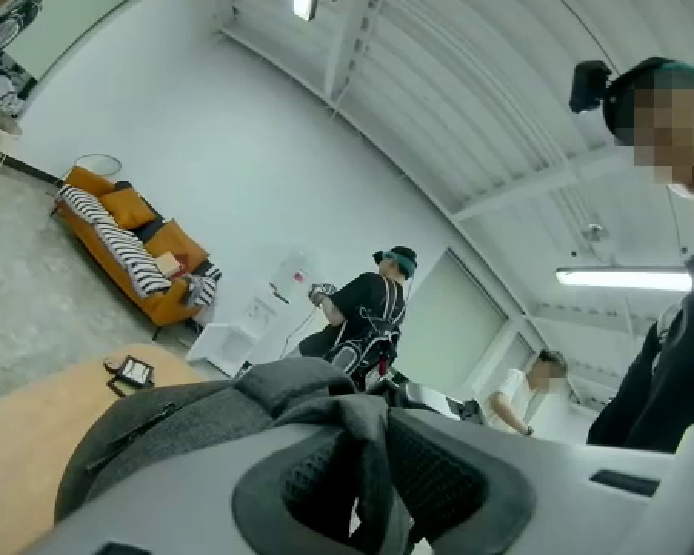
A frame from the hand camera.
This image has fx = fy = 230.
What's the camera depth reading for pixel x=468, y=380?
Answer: 267cm
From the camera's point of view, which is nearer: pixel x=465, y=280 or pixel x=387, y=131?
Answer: Pixel x=387, y=131
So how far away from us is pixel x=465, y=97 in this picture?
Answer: 137cm
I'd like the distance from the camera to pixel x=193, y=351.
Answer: 154cm
